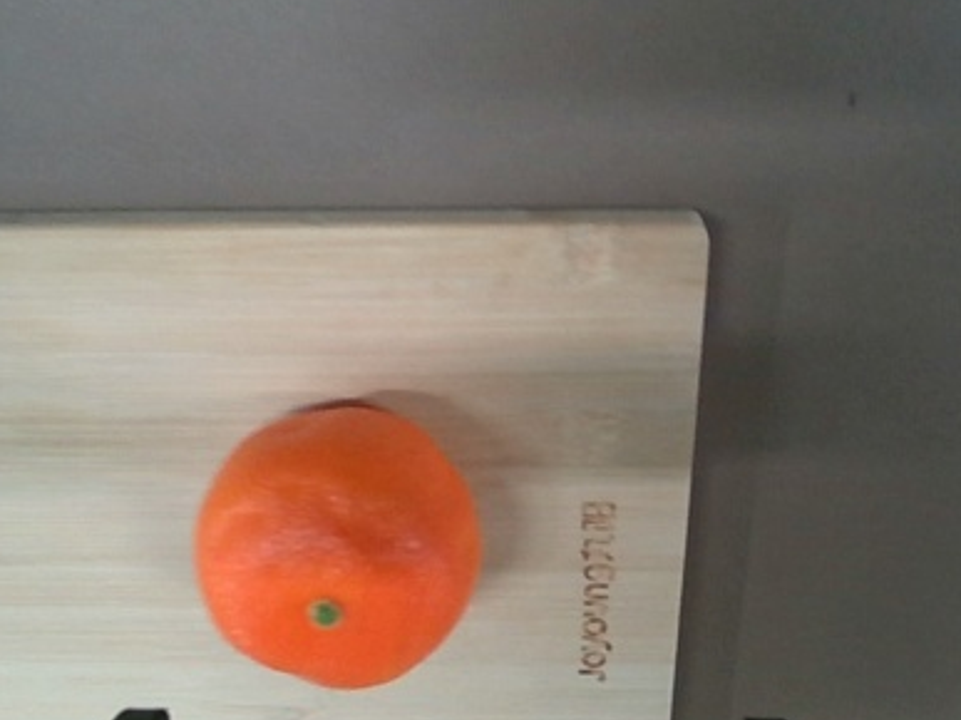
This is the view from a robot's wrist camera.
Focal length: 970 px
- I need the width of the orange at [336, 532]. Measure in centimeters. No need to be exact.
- about 7 centimeters
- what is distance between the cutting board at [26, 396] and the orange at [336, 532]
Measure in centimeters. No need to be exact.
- about 11 centimeters
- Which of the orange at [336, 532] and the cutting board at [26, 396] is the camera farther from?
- the cutting board
